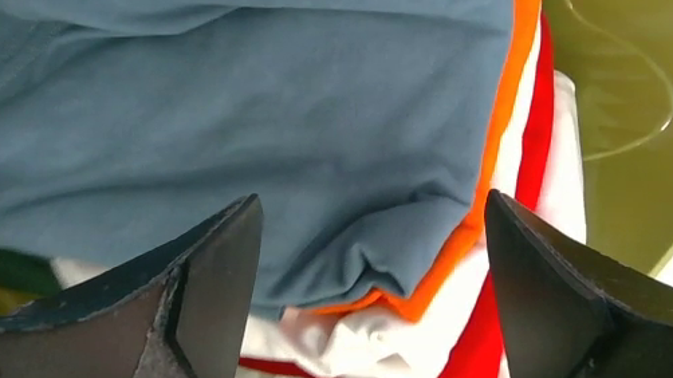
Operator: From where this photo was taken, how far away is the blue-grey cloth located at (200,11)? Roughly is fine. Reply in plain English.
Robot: Somewhere near 18 cm.
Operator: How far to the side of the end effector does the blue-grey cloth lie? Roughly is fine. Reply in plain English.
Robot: Maybe 6 cm to the left.
